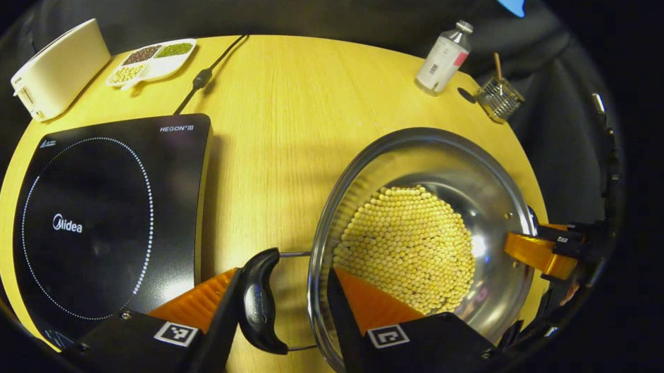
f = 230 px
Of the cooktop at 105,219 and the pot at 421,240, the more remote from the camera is the pot.
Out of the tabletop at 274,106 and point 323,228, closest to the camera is point 323,228.
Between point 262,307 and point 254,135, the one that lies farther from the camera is point 254,135.
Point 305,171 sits 226 millimeters from the camera.
